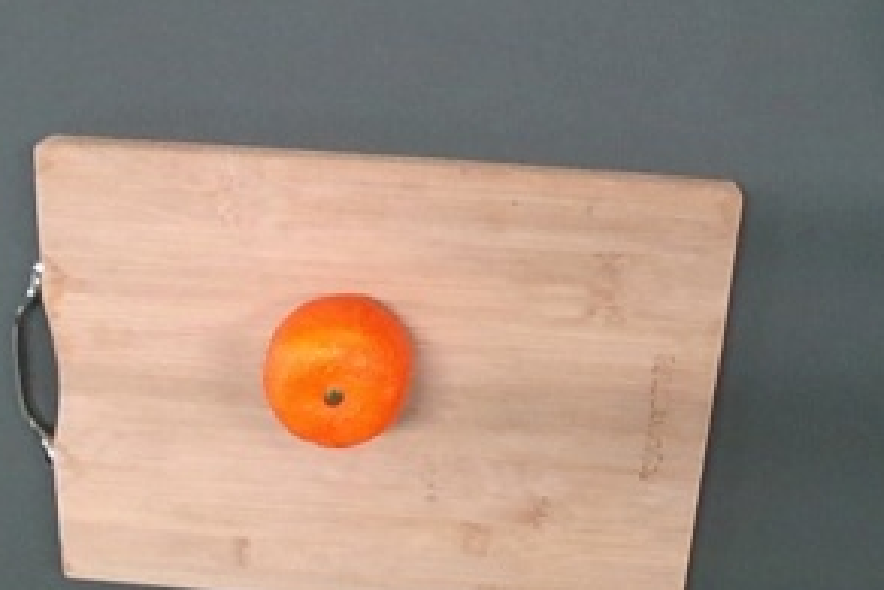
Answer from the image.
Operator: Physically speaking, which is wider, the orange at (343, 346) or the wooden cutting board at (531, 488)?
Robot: wooden cutting board
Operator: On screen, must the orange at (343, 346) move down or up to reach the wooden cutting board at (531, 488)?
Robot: down
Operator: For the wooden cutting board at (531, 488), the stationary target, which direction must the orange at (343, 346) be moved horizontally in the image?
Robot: right
